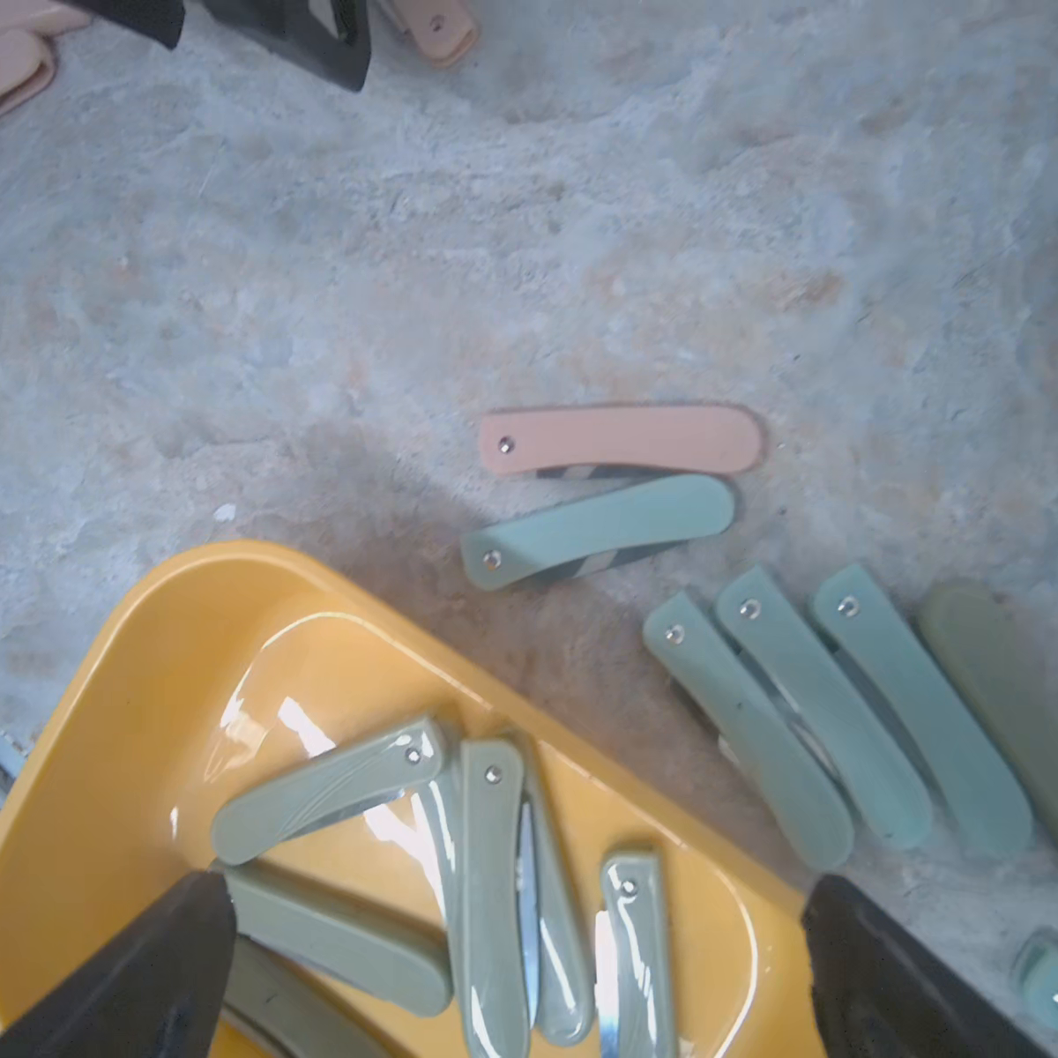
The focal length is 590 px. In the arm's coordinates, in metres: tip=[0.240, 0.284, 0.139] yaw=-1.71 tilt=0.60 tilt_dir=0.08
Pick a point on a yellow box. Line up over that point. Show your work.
Yellow box: pixel (100, 731)
Where the gripper would land: (565, 746)
Gap right in the image ≈ -0.145 m
Gap up in the image ≈ 0.010 m
Image right, in the arm's axes = (cos(yaw), sin(yaw)) = (cos(-1.71), sin(-1.71)) = (-0.139, -0.990)
Image up, in the arm's axes = (-sin(yaw), cos(yaw)) = (0.990, -0.139)
Move = gap right * image right + gap up * image up = -0.145 * (-0.139, -0.990) + 0.010 * (0.990, -0.139) = (0.030, 0.142) m
Target = tip + move = (0.240, 0.284) + (0.030, 0.142) = (0.270, 0.426) m
Length of the move = sqrt(0.030^2 + 0.142^2) = 0.145 m
Lined up already (within 0.02 m)? 0.145 >= 0.02, so no
